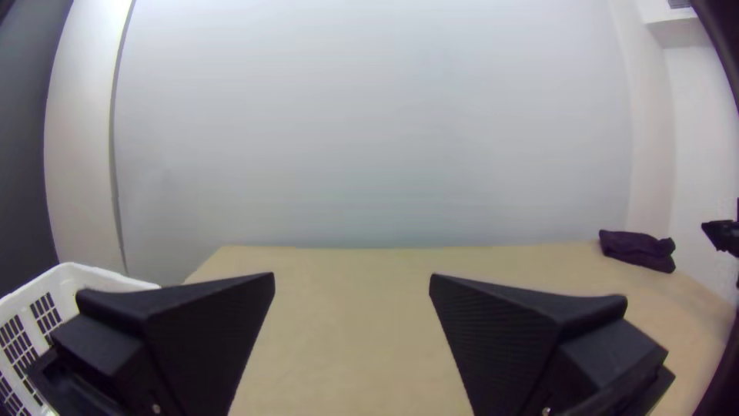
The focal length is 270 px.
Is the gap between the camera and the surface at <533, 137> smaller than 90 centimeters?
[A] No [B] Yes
B
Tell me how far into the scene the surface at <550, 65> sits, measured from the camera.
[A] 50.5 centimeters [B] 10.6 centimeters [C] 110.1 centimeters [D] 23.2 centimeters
A
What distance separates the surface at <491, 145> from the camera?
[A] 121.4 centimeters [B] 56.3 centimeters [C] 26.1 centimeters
B
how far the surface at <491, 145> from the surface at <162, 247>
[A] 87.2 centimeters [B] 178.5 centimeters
A
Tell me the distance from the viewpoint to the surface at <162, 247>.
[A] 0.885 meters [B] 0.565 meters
B
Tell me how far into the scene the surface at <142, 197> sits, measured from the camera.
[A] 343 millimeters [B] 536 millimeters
B
